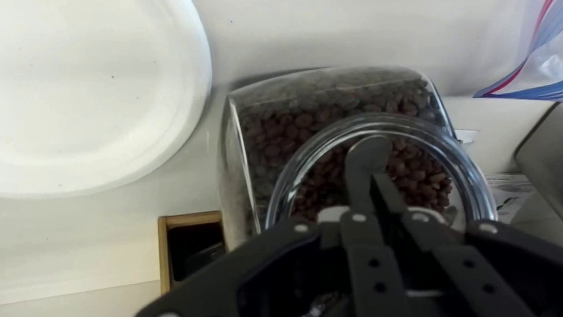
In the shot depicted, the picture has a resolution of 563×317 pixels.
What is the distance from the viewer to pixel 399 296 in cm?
8.5

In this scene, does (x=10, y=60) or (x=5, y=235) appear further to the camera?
(x=5, y=235)

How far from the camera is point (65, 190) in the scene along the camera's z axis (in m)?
0.323

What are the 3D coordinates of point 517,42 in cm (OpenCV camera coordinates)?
(19.9, -9.8, 33.7)

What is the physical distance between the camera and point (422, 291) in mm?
98

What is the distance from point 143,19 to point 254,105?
3.45 inches

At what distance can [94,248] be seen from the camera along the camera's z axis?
404 mm

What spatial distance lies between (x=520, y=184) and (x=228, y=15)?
42.5 cm

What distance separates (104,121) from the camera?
301 mm

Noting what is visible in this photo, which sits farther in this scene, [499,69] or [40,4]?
[499,69]

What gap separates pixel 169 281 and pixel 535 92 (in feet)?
1.083

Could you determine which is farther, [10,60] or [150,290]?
[150,290]

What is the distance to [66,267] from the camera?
1.360 feet

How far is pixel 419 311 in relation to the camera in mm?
89

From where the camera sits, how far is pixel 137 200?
1.214 feet

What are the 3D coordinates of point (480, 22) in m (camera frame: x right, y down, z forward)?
(0.156, -0.106, 0.315)

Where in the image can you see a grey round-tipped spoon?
(369, 153)

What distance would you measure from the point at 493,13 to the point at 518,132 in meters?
0.173
